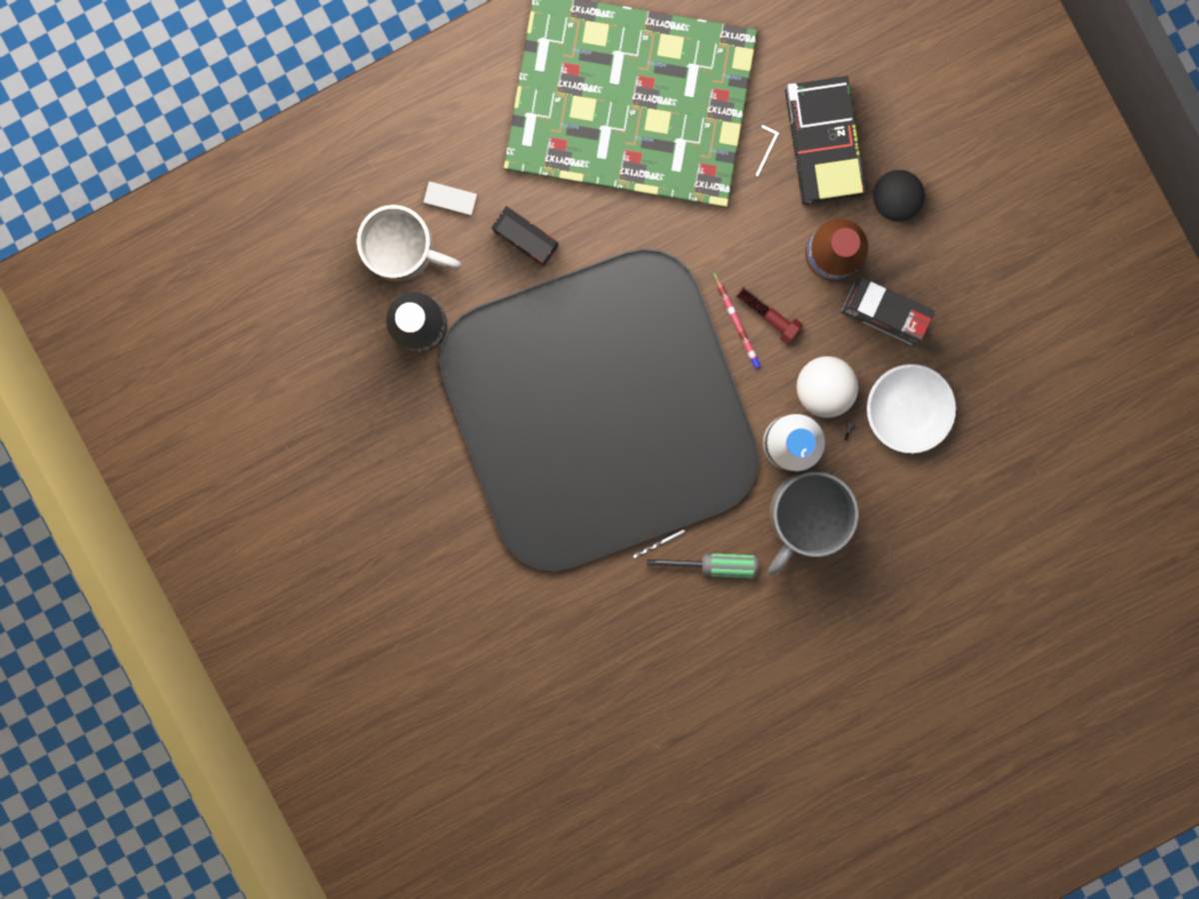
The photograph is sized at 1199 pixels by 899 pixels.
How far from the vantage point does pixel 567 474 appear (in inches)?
169.93

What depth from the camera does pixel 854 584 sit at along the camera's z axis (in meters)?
4.319

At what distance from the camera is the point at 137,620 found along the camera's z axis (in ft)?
13.108

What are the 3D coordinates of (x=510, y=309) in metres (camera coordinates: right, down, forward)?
(-0.098, -0.154, 4.316)

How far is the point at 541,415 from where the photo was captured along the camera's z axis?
14.161 ft

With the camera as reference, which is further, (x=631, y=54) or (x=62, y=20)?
(x=62, y=20)

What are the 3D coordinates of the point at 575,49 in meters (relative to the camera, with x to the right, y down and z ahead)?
(-0.027, -0.437, 4.295)

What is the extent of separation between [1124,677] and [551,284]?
76.4 cm

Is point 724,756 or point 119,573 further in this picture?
point 724,756

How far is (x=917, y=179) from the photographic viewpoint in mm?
4279

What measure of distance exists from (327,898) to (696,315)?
75.8cm

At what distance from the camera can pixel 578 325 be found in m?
4.316

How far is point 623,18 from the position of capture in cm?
429.5

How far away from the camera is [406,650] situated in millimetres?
4319

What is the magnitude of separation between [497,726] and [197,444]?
1.485 ft

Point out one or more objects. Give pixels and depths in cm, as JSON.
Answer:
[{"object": "ball", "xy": [898, 195], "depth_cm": 426.3}, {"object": "bowl", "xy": [911, 409], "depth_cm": 431.5}]

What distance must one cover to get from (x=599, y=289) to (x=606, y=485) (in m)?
0.216

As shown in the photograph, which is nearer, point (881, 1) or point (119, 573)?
point (119, 573)
